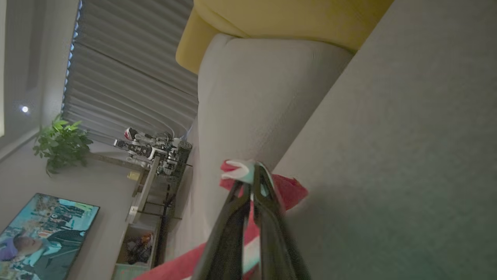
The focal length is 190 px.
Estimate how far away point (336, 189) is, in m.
0.192
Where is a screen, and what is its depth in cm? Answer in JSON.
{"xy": [43, 233], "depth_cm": 189.6}
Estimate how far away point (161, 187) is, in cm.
308.6
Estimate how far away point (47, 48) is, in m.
2.584
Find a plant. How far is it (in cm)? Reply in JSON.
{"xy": [60, 141], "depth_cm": 264.7}
